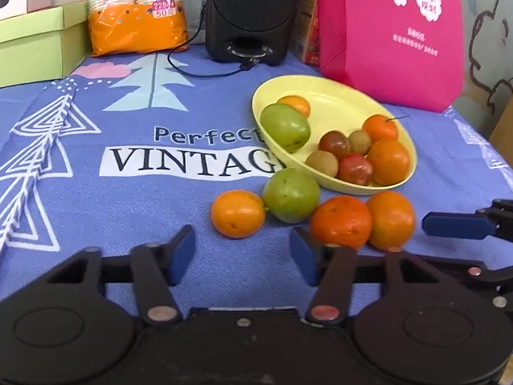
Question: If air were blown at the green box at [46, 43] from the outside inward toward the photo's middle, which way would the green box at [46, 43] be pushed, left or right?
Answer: right

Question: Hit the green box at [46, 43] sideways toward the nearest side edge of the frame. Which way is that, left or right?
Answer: left

